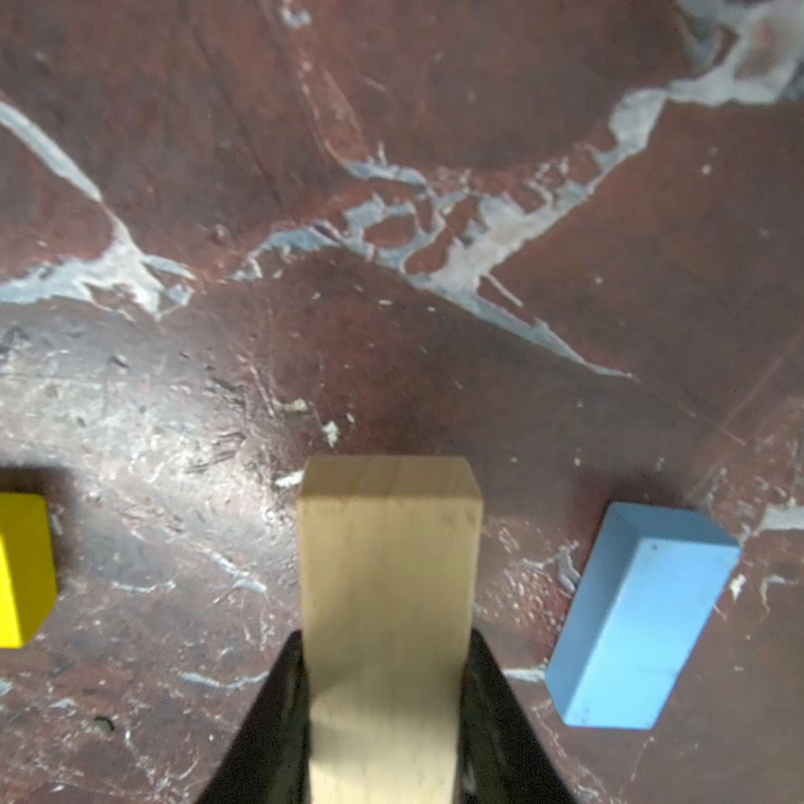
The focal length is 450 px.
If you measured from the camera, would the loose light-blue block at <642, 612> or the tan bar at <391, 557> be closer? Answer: The tan bar
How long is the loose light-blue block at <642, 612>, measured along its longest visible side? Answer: 6.4 centimeters
